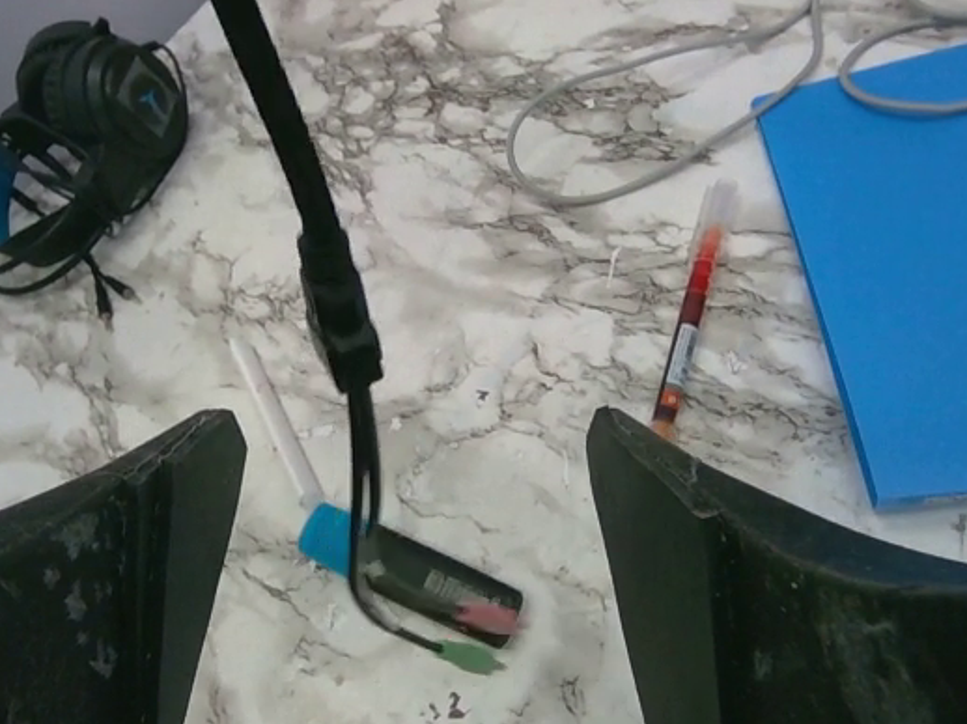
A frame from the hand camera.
- fingertip-to-red pen seen at <717, 206> distance: 11 inches
- the blue board seen at <904, 206> offset from the fingertips along pointing direction: 6 inches
- the blue board seen at <904, 206> left/right of gripper: Right
